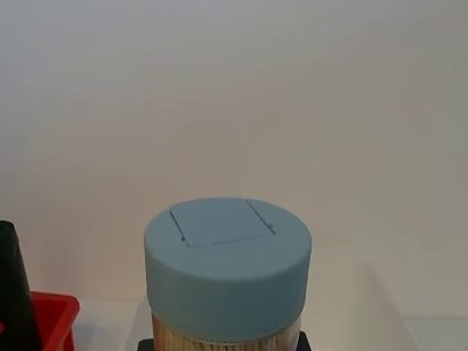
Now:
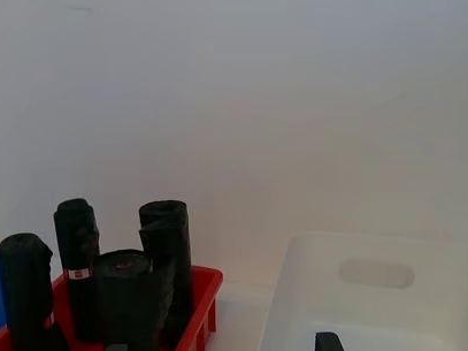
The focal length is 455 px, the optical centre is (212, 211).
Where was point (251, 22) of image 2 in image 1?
out of view
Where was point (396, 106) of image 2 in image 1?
[271, 92]
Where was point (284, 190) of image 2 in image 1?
[152, 192]
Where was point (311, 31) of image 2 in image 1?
[167, 0]
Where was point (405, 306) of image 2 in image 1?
hidden
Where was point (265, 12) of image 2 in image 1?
out of view
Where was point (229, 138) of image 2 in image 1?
[80, 132]
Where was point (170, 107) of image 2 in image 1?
[2, 95]
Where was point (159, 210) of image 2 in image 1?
out of view
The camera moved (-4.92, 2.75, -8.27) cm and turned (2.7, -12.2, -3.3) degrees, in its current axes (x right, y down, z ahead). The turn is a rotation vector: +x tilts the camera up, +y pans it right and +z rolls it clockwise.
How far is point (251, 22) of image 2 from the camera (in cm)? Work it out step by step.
Match in image 1: out of view, so can't triangulate
Estimated depth ≈ 49.5 cm
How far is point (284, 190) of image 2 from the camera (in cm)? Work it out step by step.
Match in image 1: (152, 192)
Lens distortion: small
Corrected for the turn = (152, 192) rotated by (-2.7, 12.2, 3.3) degrees = (250, 213)
Shift in x = 250 − 284 = -34 px
Pixels from centre = 250 − 212 = 38 px
Depth = (focal length × move right − pixels from centre × move ahead) ÷ shift = (455 × (-4.92) − 38 × (-8.27)) ÷ (-34) = (-2238.6 − (-314.26)) ÷ (-34) = -1924.34 ÷ (-34) = 56.6 cm
